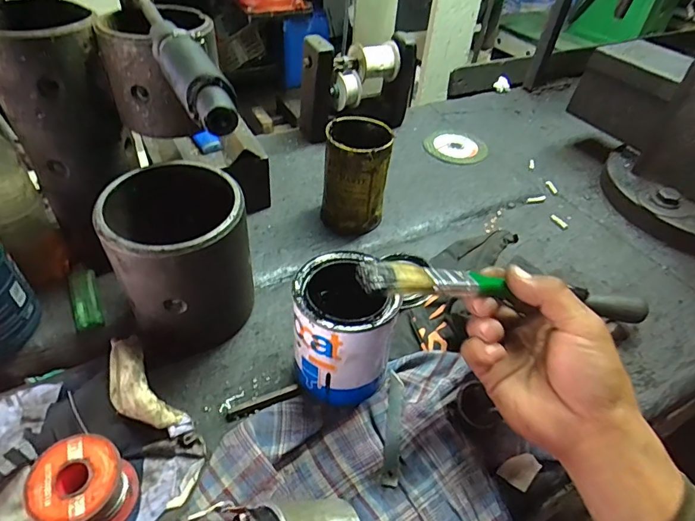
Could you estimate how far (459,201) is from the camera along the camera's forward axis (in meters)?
0.60

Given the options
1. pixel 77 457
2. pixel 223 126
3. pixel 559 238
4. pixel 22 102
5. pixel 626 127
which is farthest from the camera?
pixel 626 127

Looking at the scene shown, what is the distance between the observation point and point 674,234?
544mm

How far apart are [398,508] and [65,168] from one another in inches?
15.30

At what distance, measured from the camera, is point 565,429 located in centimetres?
28.1

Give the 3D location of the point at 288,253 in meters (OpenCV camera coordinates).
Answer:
(-0.067, -0.008, 0.502)

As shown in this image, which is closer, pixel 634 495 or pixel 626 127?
pixel 634 495

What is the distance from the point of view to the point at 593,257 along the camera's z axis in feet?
1.74

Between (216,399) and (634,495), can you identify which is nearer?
(634,495)

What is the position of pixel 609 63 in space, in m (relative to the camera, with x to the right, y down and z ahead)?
(0.370, -0.278, 0.625)

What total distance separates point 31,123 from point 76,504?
28.6cm

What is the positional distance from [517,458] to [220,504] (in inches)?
8.92

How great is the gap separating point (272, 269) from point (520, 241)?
0.31 m

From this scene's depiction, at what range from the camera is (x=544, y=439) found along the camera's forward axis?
0.949 feet

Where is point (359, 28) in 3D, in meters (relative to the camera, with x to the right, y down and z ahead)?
(0.031, -0.593, 1.127)

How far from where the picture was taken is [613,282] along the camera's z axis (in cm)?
49.8

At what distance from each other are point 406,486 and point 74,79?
1.327 feet

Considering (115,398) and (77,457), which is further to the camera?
(115,398)

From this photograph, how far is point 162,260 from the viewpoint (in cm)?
31.6

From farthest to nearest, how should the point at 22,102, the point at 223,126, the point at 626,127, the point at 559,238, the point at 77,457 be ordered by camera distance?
the point at 626,127 → the point at 559,238 → the point at 22,102 → the point at 77,457 → the point at 223,126

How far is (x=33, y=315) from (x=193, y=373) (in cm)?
15.8

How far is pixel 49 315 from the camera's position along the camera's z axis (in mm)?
423

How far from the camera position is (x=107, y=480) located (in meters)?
0.28
